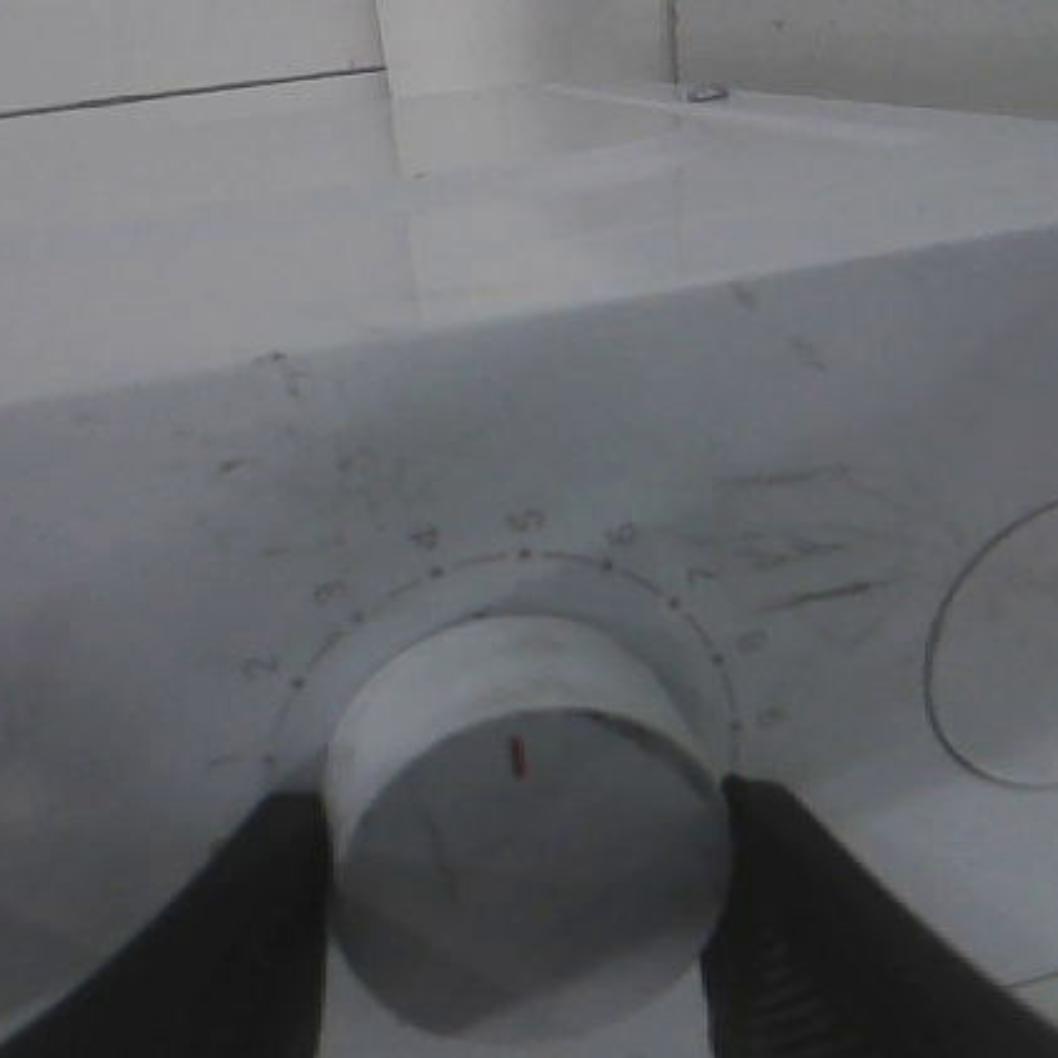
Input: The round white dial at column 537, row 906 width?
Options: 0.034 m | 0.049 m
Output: 0.034 m
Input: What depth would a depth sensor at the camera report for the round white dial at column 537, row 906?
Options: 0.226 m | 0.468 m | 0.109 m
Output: 0.109 m
